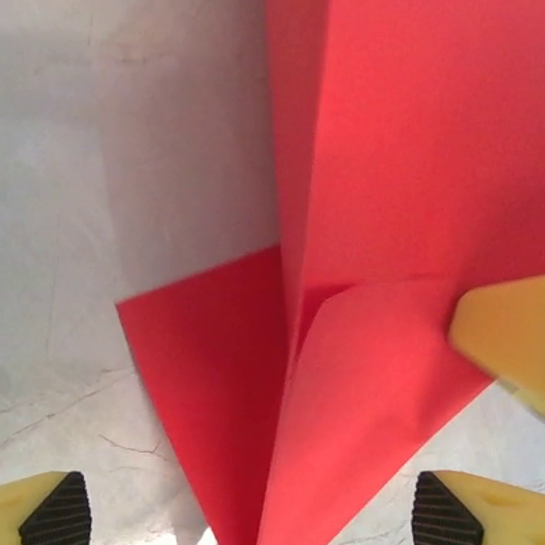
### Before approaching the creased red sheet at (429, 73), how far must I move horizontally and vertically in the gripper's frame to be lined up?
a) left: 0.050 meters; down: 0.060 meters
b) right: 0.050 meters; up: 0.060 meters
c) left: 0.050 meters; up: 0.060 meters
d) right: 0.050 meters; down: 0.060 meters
b)

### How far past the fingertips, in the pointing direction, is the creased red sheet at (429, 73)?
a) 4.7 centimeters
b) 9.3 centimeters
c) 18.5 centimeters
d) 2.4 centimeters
b)

